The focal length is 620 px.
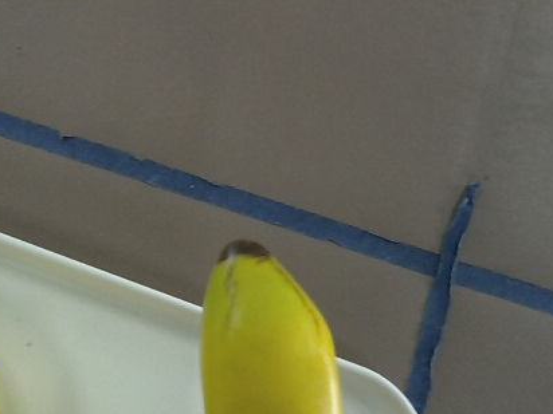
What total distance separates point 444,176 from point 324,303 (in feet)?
0.25

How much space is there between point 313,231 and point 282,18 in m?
0.10

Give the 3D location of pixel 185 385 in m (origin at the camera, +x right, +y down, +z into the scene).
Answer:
(-0.035, 0.068, 0.235)

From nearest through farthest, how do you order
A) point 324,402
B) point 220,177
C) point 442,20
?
point 324,402 < point 220,177 < point 442,20

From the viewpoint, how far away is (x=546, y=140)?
0.28m

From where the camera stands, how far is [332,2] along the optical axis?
0.28 m

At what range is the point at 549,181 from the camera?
27.4 centimetres

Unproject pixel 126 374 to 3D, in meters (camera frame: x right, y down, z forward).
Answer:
(-0.057, 0.064, 0.234)

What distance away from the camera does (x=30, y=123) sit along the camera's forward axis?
0.832ft

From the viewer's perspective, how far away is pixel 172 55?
10.53 inches

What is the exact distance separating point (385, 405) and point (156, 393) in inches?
3.43

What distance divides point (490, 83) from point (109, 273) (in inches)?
7.18

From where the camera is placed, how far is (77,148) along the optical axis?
0.25 meters

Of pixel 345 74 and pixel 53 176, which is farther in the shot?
pixel 345 74

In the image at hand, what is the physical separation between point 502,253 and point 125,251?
6.11 inches

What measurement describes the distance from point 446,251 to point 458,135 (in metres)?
0.05

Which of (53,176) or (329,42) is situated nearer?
(53,176)

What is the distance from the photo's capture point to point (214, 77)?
0.877 feet

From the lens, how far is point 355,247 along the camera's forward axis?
0.26 metres

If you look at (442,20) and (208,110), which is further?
(442,20)

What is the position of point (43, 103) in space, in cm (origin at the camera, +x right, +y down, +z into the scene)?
(-9.7, -4.3, 25.6)

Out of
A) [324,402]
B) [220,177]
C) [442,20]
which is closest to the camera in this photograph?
[324,402]

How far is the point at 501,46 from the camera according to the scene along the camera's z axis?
286mm
